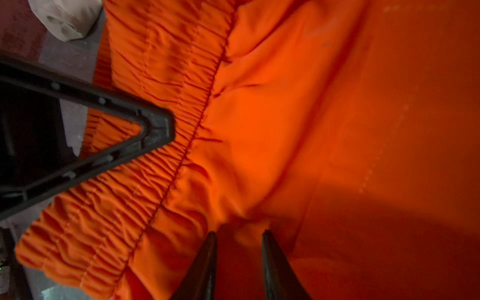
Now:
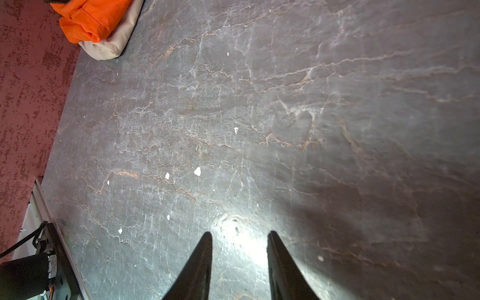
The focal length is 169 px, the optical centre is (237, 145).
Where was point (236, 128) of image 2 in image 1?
hidden
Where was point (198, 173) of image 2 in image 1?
hidden
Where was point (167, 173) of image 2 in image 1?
hidden
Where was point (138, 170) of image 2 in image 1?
hidden
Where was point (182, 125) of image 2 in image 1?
hidden
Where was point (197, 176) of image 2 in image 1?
hidden
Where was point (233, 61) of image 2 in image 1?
hidden
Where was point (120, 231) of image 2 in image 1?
hidden
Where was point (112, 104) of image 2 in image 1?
hidden
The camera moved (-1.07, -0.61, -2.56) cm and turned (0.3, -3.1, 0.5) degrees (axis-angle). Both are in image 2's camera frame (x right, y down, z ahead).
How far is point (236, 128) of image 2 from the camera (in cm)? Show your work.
Same point in image 1: hidden, so can't triangulate
Depth by eye ~ 16.1 cm
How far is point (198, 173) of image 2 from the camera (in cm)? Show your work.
Same point in image 1: hidden, so can't triangulate
Depth by eye ~ 17.7 cm
